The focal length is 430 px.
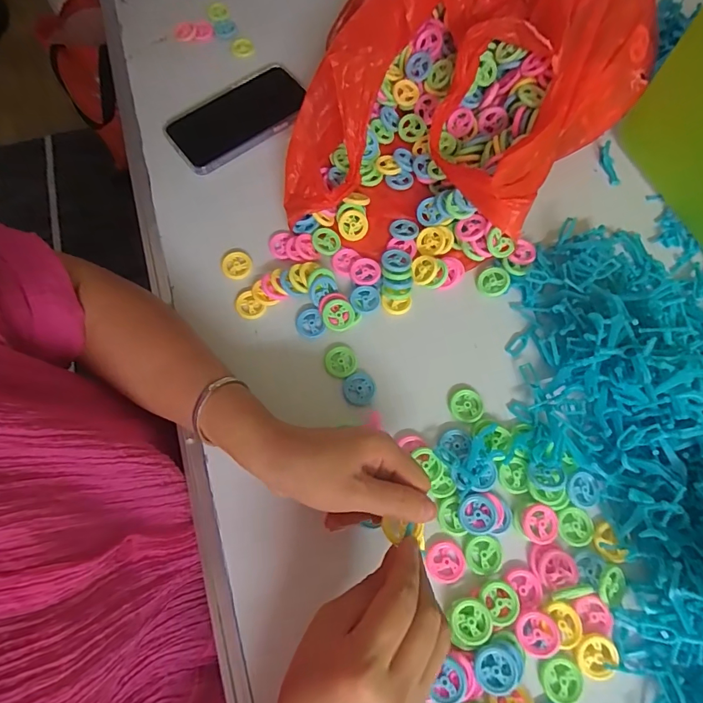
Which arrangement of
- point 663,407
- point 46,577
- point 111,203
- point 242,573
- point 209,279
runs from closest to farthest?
1. point 46,577
2. point 663,407
3. point 242,573
4. point 209,279
5. point 111,203

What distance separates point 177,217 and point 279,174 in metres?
0.119

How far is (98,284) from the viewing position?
35.0 cm

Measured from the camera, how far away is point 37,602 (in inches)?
9.41

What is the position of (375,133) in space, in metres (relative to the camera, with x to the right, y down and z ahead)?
(0.027, -0.239, 0.469)

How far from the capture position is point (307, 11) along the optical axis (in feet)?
3.575

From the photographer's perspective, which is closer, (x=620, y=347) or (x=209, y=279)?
(x=620, y=347)

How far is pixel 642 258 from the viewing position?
1.386 feet

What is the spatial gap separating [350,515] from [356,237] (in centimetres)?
27.1

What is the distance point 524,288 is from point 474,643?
0.300 m

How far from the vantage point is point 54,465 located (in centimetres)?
26.7

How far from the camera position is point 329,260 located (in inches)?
16.81

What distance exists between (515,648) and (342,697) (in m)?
0.160

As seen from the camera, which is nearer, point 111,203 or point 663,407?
point 663,407

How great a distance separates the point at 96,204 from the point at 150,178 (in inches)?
38.10

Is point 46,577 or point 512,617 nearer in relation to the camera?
point 46,577

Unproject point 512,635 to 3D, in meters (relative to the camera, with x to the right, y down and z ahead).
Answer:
(0.118, 0.209, 0.314)

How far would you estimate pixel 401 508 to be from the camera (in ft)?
0.926

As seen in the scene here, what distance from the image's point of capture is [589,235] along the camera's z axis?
1.358 feet

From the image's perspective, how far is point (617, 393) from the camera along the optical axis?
1.140 feet

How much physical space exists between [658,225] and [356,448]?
1.316ft

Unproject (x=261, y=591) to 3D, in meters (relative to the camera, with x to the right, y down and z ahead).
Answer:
(-0.077, 0.206, 0.366)

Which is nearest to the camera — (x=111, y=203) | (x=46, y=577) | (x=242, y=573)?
(x=46, y=577)
